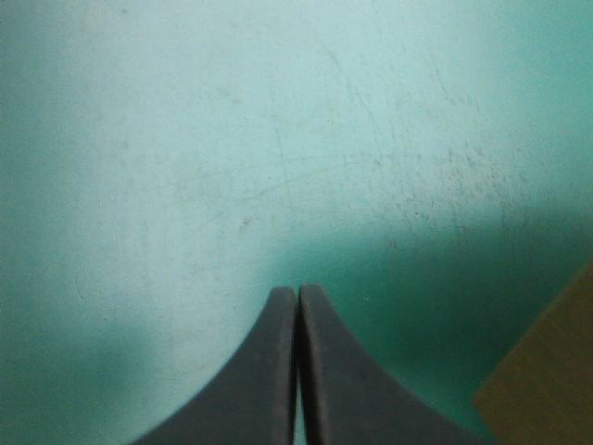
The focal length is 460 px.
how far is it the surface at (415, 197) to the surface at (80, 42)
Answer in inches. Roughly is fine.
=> ~9 inches
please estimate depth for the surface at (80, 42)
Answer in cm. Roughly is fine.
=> ~26 centimeters
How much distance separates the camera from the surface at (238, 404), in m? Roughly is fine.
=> ~0.07 meters
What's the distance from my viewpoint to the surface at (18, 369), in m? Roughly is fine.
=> ~0.21 meters
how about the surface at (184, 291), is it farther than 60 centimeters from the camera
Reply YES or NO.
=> NO
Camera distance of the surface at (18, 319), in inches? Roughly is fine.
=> ~8 inches
